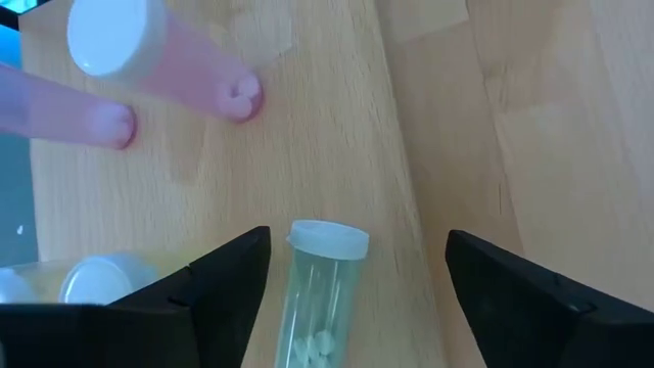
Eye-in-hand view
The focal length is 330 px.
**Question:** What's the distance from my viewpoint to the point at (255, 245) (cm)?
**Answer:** 8.9 centimeters

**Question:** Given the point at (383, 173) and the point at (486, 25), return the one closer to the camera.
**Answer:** the point at (383, 173)

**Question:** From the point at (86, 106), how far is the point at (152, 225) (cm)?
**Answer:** 5.8 centimeters

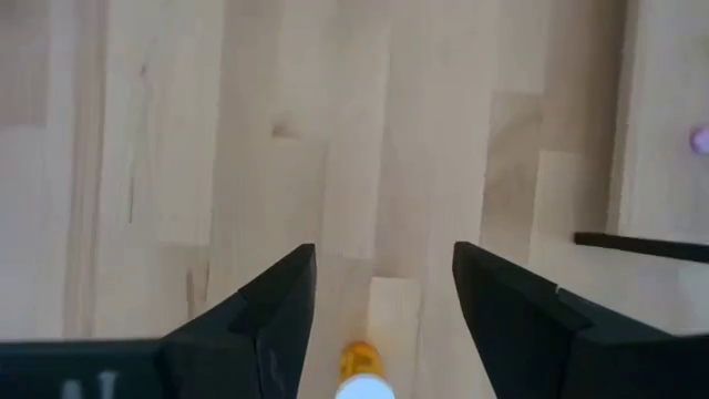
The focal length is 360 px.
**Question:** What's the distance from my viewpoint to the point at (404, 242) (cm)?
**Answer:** 31.2 centimeters

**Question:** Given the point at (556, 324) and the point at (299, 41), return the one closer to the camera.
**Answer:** the point at (556, 324)

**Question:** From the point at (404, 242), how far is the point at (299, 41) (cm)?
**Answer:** 19.4 centimeters

